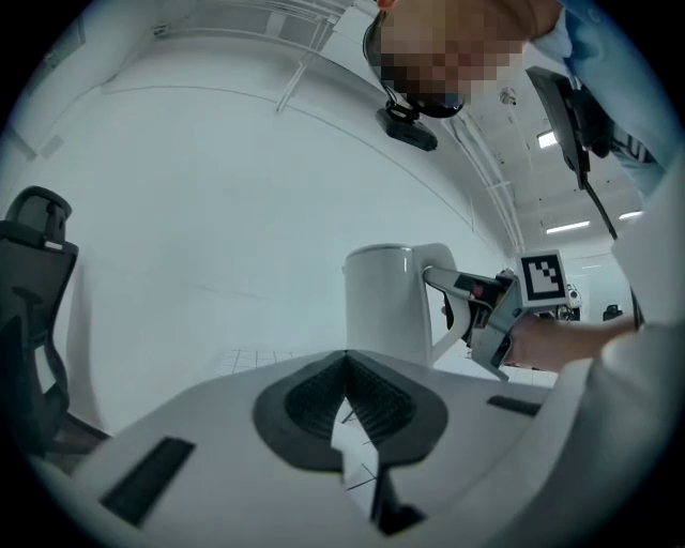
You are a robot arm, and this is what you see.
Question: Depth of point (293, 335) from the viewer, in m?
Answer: 0.63 m

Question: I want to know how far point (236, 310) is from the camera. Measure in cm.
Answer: 54 cm

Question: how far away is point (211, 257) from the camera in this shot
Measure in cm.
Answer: 51 cm

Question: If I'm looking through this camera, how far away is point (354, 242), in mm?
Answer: 833 mm

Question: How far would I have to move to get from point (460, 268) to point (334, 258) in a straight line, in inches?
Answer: 57 in

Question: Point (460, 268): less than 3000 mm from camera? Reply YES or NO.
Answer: YES

